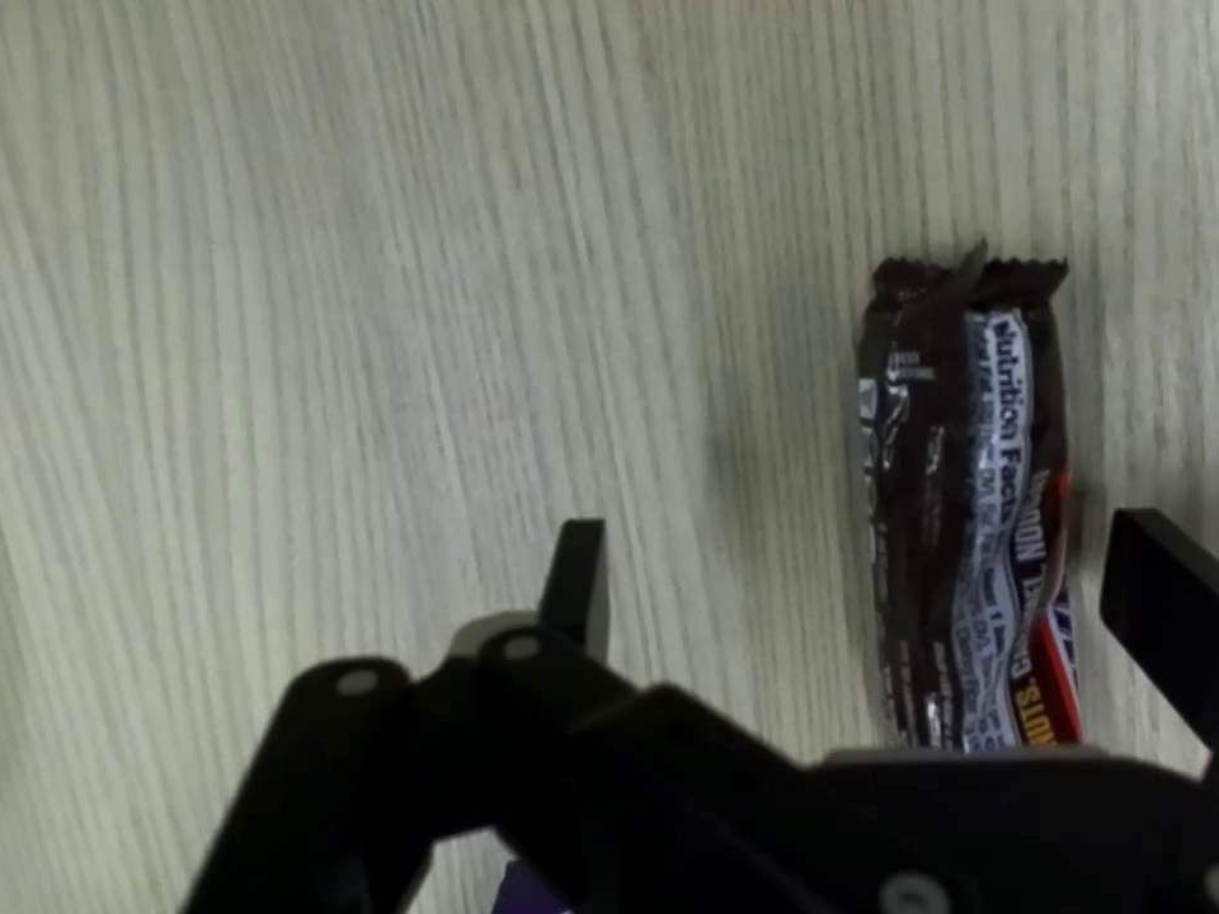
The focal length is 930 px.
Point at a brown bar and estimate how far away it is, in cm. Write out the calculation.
Position in the image: (963, 509)
Opposite edges: (867, 500), (1065, 495)
Apparent size = √((1065 - 867)² + (500 - 495)²) = 198 px
Physical size ≈ 3.3 cm
Distance from the camera = focal length × physical size / apparent size = 930 × 3.3 / 198 = 15.5 cm
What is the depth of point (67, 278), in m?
0.214
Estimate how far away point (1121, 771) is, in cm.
9.4
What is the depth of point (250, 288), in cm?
20.5
